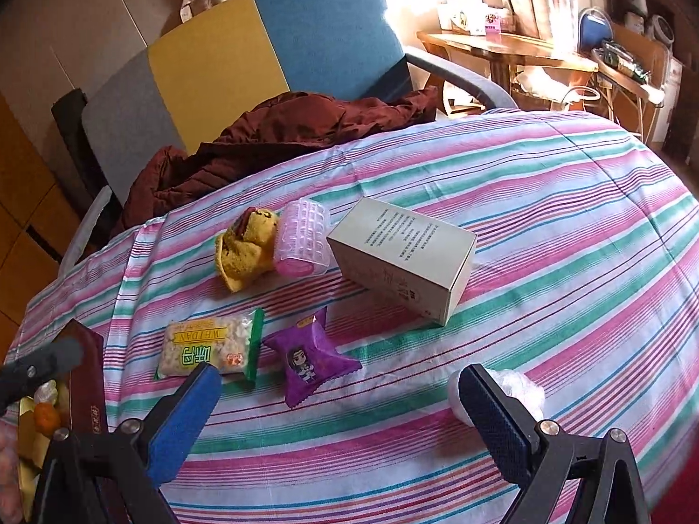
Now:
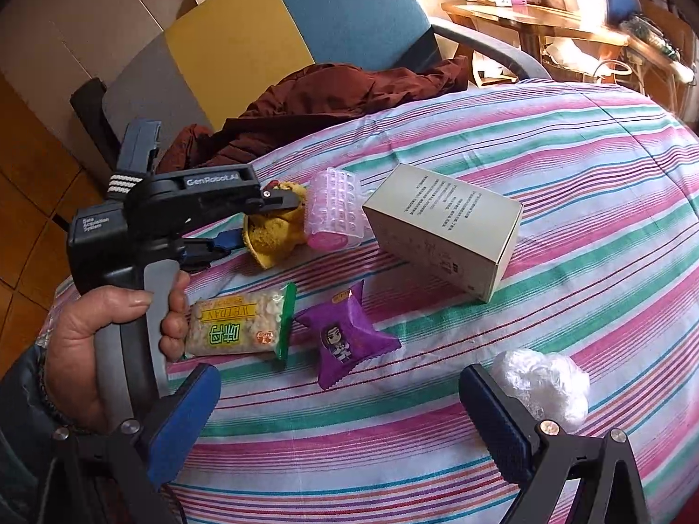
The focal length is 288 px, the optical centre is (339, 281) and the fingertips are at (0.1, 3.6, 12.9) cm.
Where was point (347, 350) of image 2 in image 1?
[312, 371]
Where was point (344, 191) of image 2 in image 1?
[314, 221]
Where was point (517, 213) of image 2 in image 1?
[471, 244]
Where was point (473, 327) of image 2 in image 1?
[430, 348]
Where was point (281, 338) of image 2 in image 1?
[250, 360]
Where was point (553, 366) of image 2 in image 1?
[504, 382]
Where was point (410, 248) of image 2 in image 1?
[370, 276]
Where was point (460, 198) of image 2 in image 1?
[417, 230]
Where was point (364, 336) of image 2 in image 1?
[328, 358]
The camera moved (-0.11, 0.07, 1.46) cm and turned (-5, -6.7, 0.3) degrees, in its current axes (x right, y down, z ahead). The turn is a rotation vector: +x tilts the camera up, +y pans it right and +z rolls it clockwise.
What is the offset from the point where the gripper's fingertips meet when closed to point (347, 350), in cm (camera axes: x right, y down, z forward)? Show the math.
In image 1: (312, 371)
Lens distortion: small
With the camera's turn undone = (312, 371) rotated by (5, 6.7, -0.3) degrees = (346, 344)
Disparity in y = 344 - 350 = -6 px, too small to triangulate
Depth ≈ 17.0 cm
Right of the camera = (x - centre x) · depth / focal length = (347 - 339) · 17.0 / 288 = 0.5 cm
Down from the camera = (y - centre y) · depth / focal length = (350 - 281) · 17.0 / 288 = 4.1 cm
Offset = (right, down, depth) - fingertips = (0.5, 4.1, 17.0) - (0.1, 3.6, 12.9) = (0.4, 0.5, 4.1) cm
Between the fingers? no
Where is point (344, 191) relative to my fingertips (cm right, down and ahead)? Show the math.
In image 1: (314, 221)
Lens distortion: small
With the camera's turn undone = (314, 221) rotated by (5, 6.7, -0.3) degrees = (347, 194)
Disparity in x = 347 - 344 = 3 px, too small to triangulate
Depth ≈ 22.2 cm
Right of the camera ≈ 0.5 cm
Down from the camera ≈ -7.2 cm
Offset = (right, down, depth) - fingertips = (0.5, -7.2, 22.2) - (0.1, 3.6, 12.9) = (0.4, -10.8, 9.3) cm
Between the fingers? no
